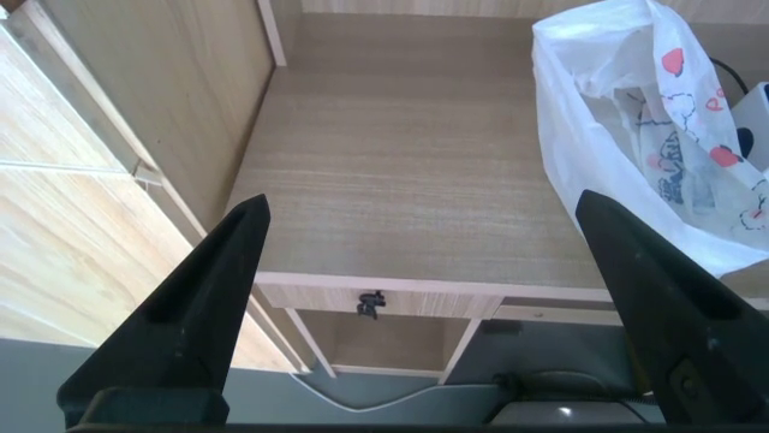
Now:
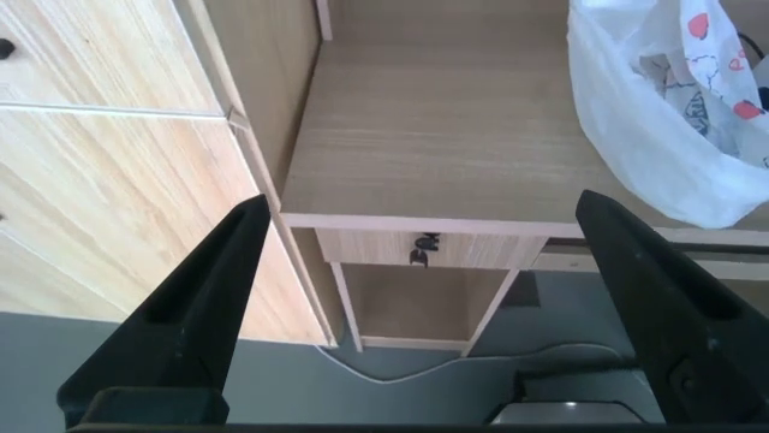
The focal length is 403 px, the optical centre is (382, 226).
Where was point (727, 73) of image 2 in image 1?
[704, 114]
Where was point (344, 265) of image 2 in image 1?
[297, 310]
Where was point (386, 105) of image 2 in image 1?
[336, 141]
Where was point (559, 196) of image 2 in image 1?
[515, 251]
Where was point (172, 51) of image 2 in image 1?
[49, 108]
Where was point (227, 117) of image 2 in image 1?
[132, 173]
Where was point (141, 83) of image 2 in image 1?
[25, 138]
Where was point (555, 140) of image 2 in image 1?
[517, 183]
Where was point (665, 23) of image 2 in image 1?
[638, 56]
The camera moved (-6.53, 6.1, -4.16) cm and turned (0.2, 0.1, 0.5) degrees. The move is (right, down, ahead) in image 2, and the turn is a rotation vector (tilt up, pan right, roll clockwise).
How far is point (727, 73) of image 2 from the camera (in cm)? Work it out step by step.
In image 1: (704, 114)
Lens distortion: small
With the camera's turn undone = (704, 114) rotated by (-0.2, -0.1, -0.5) degrees = (702, 113)
Parallax in y = 113 − 73 = 40 px
Pixels from centre = 113 − 226 = -113 px
Depth = (focal length × move down − pixels from centre × move ahead) ÷ parallax = (403 × 6.1 − (-113) × (-4.16)) ÷ 40 = (2458.3 − 470.08) ÷ 40 = 1988.22 ÷ 40 = 49.7 cm
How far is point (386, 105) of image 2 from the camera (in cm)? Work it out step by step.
In image 1: (336, 141)
Lens distortion: small
With the camera's turn undone = (336, 141) rotated by (-0.2, -0.1, -0.5) degrees = (335, 143)
Parallax in x = 335 − 386 = -51 px
Pixels from centre = 335 − 382 = -47 px
Depth = (focal length × move right − pixels from centre × move ahead) ÷ parallax = (403 × (-6.53) − (-47) × (-4.16)) ÷ (-51) = (-2631.59 − 195.52) ÷ (-51) = -2827.11 ÷ (-51) = 55.4 cm
